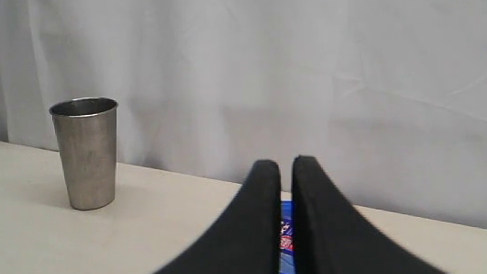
max dimension of the steel cup: 7 inches
